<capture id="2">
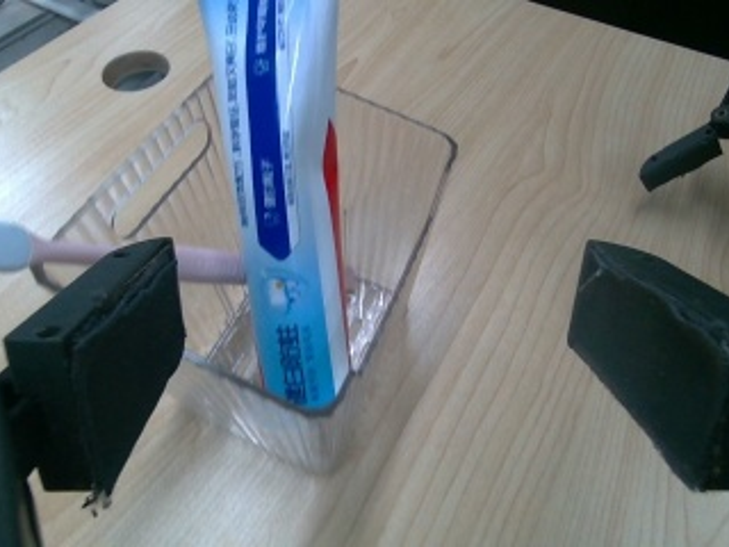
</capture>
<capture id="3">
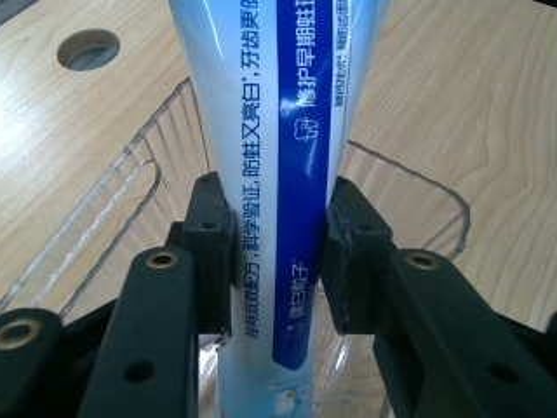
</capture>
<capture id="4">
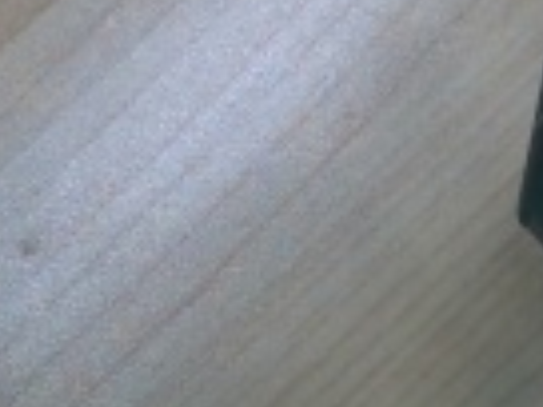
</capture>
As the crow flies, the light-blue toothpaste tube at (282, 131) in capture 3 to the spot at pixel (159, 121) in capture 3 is 7.5 inches.
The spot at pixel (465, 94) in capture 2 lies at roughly 13.9 inches from the camera.
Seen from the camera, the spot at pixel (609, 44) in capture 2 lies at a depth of 15.6 inches.
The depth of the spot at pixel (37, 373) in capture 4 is 4.4 inches.
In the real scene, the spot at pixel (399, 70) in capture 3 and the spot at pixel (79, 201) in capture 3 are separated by 9.5 inches, point to point.
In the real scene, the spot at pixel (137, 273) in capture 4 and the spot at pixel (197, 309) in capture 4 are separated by 0.4 inches, point to point.
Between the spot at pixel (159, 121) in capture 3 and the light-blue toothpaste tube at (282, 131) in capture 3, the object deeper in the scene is the spot at pixel (159, 121) in capture 3.
